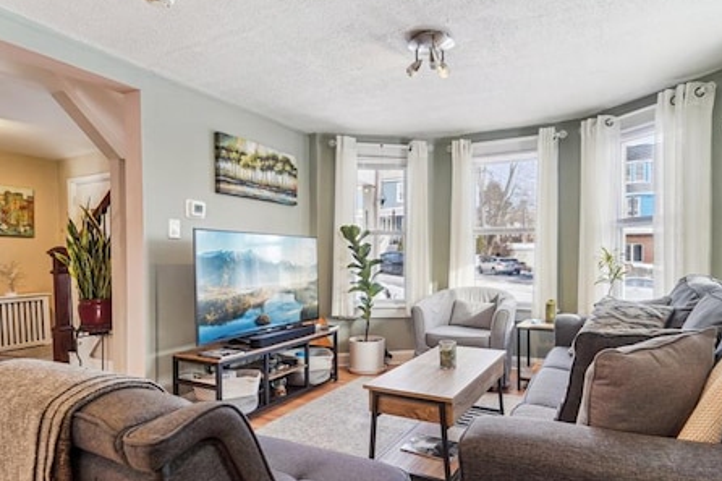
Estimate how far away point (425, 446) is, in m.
2.386
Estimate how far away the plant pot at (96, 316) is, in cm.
303.3
